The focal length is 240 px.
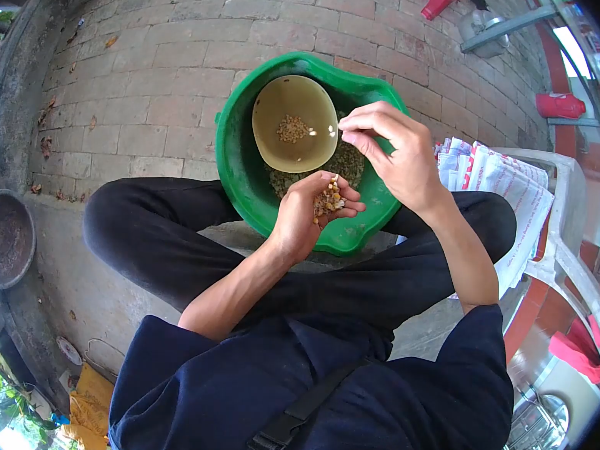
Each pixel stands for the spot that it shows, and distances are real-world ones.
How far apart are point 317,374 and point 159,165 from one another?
27.44 inches

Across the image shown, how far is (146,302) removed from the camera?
67.3 cm

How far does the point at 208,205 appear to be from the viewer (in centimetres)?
46.9

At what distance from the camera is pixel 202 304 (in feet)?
1.030

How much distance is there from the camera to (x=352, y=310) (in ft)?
1.251

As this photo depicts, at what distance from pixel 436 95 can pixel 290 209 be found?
75.9 centimetres

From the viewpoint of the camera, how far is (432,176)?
20.9 cm

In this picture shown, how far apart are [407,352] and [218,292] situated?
883mm

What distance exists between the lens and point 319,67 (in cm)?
43.7

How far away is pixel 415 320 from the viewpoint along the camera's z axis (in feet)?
2.574

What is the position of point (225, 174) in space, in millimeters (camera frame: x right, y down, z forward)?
(-159, -109, 482)

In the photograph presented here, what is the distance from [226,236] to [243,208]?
0.198 meters

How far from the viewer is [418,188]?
217mm

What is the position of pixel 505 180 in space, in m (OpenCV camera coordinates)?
(0.476, -0.100, 0.381)

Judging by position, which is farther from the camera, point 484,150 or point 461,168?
point 461,168

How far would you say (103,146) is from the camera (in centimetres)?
57.4

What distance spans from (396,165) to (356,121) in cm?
6.0

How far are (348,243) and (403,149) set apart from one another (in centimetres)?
36.1

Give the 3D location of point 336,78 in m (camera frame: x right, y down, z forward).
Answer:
(0.087, -0.329, 0.457)
